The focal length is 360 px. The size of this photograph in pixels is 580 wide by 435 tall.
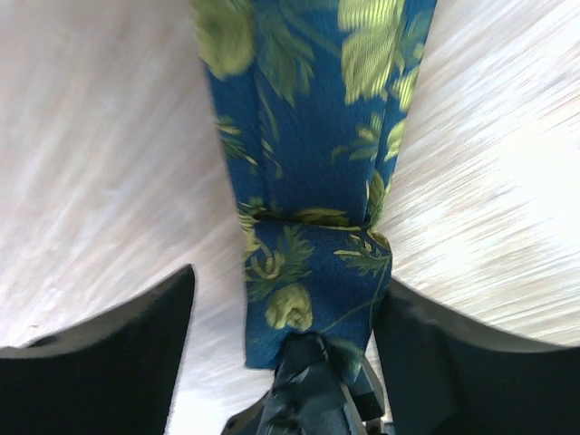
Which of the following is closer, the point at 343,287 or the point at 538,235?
the point at 343,287

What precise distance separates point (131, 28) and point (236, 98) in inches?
1.34

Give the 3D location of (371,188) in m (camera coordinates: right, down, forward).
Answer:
(0.026, -0.010, 0.114)

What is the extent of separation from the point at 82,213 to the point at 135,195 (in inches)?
1.29

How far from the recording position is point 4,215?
163mm

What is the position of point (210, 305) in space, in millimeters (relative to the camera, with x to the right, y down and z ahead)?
(-48, 52, 214)

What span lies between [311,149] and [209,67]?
0.04 metres

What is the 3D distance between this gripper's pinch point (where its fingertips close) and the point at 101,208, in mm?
82

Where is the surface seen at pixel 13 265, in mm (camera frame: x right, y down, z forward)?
(-156, 26, 197)

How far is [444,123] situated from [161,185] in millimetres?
104

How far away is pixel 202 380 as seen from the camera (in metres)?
0.33

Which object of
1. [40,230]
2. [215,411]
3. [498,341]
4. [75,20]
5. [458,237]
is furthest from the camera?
[215,411]

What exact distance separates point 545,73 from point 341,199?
0.07 metres

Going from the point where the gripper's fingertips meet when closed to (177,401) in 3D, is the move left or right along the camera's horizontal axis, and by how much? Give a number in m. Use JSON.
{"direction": "left", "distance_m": 0.030}

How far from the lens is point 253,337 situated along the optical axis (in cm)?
13.0

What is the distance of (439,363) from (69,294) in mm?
225

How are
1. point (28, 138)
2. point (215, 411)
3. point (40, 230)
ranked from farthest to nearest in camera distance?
1. point (215, 411)
2. point (40, 230)
3. point (28, 138)

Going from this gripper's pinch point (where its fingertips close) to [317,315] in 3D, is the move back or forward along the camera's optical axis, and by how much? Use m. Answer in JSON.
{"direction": "back", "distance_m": 0.029}

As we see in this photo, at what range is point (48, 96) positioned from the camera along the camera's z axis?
0.11 metres

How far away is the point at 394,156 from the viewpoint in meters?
0.11

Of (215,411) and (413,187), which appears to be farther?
(215,411)

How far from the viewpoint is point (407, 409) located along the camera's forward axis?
86 millimetres

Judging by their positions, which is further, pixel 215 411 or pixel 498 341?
pixel 215 411

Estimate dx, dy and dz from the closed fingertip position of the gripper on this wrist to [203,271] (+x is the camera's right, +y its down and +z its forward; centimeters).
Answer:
(-4.2, 0.9, 3.6)

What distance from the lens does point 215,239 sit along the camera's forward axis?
0.537ft

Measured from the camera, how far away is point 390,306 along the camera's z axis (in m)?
0.10

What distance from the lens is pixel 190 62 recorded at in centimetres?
10.1
